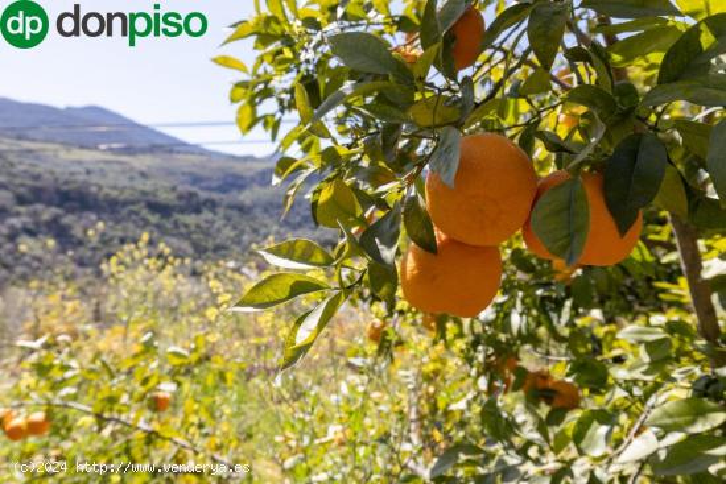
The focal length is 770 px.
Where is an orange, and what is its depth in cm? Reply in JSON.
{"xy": [598, 230], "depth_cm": 53.2}
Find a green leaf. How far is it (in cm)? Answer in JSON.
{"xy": [634, 177], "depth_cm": 49.2}
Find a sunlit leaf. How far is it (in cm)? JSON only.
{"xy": [279, 290], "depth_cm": 57.9}
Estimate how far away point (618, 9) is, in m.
0.524
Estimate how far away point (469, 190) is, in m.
0.535
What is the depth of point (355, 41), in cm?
54.8
